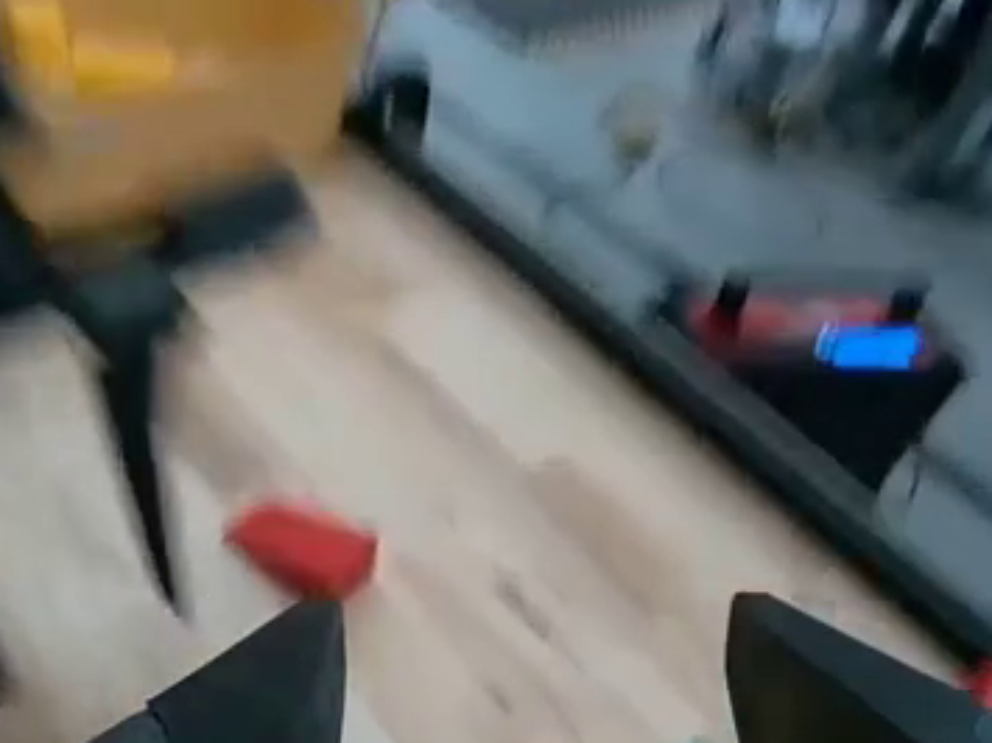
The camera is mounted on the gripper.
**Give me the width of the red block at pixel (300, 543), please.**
32 mm

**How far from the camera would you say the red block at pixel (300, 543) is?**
368 mm

